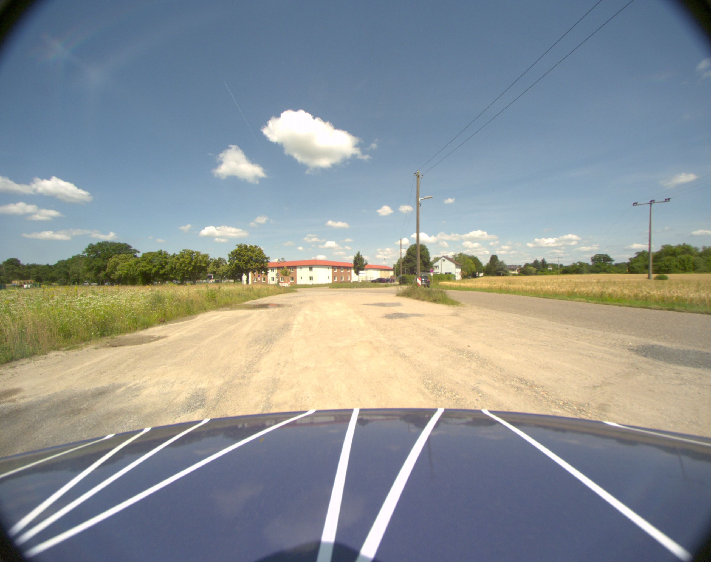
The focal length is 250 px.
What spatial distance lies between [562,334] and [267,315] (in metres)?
10.9

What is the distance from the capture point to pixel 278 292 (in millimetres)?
28399

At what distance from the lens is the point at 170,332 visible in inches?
328

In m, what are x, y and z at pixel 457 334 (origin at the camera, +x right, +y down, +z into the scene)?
(2.77, 1.39, 6.91)

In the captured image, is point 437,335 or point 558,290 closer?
point 437,335

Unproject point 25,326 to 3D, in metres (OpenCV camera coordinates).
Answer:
(-8.08, 1.05, 6.09)

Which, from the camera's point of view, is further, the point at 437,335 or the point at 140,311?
the point at 140,311

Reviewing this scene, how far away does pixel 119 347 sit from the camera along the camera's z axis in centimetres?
673

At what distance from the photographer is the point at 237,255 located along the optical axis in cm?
5466

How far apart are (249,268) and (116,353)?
49528 mm

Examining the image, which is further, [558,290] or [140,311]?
[558,290]

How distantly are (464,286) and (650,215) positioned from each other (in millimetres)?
38953

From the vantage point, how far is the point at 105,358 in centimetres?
557

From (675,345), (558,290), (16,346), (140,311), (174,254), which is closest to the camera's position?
(675,345)

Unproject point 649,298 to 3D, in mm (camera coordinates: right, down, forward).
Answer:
(11951, 617, 10205)

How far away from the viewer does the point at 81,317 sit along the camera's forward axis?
752 cm

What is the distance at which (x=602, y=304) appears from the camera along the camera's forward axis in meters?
10.9

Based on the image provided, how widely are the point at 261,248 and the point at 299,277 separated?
1962cm

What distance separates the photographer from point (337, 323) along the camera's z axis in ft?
28.9

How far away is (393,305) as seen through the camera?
13566 mm

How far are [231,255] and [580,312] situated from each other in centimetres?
5688

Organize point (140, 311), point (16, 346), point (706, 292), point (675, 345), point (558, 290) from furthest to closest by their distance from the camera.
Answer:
1. point (558, 290)
2. point (706, 292)
3. point (140, 311)
4. point (16, 346)
5. point (675, 345)

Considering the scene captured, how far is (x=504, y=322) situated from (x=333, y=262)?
72.6 metres
